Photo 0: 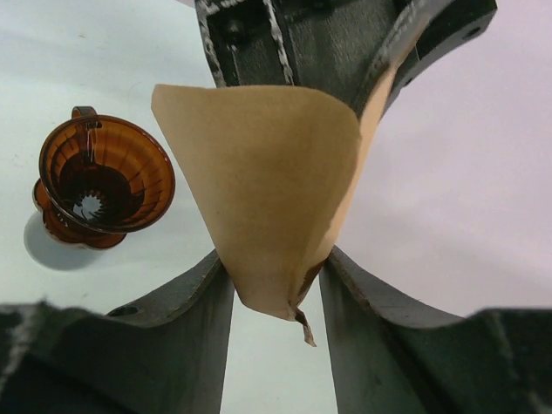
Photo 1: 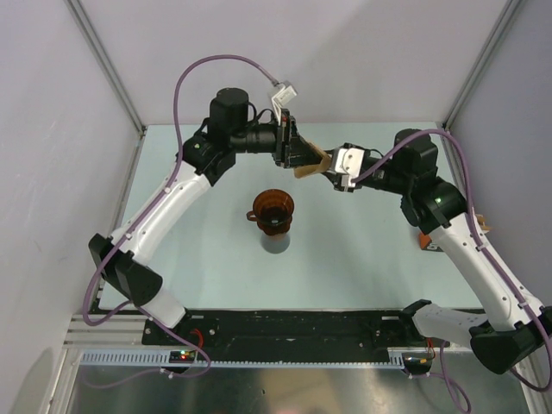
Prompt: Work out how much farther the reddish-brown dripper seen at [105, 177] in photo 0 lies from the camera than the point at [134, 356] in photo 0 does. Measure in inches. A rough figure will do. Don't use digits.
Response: Eleven inches

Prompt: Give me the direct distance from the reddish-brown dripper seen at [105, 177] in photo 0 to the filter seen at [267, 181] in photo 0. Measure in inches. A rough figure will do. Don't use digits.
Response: Eleven inches

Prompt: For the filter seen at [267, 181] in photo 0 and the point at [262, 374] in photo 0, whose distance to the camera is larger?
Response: The point at [262, 374] in photo 0

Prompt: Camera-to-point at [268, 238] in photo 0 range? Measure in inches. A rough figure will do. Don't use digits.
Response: Four inches

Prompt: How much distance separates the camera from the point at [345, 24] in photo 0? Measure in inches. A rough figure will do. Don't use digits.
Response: Four inches

